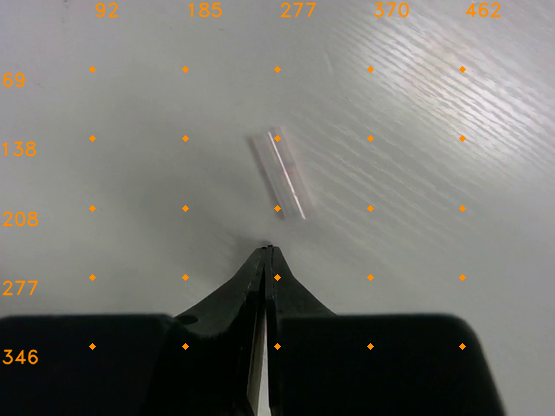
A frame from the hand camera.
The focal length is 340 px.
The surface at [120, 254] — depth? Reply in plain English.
It's roughly 15.8 centimetres from the lens.
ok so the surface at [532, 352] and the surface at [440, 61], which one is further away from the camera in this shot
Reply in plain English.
It's the surface at [532, 352].
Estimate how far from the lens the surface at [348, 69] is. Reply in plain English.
About 13.6 centimetres from the camera.
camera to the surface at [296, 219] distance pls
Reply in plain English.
About 15.2 centimetres from the camera.
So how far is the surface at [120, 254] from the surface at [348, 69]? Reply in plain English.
roughly 12.9 centimetres
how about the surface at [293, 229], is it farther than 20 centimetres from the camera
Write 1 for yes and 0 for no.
0
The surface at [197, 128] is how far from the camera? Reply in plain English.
Its depth is about 14.4 centimetres.
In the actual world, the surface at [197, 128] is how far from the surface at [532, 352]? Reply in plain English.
About 18.8 centimetres, straight-line.
